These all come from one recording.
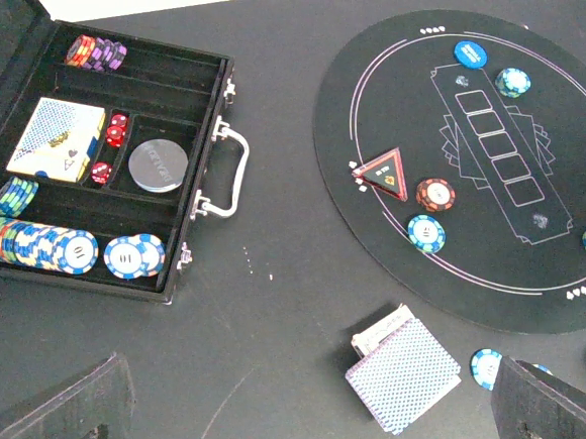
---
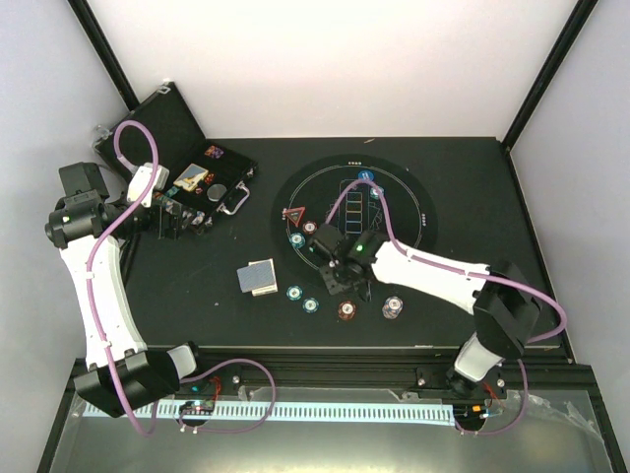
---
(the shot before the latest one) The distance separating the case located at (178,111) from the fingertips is 42.9 centimetres.
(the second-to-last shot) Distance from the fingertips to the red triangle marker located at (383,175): 39.7 centimetres.
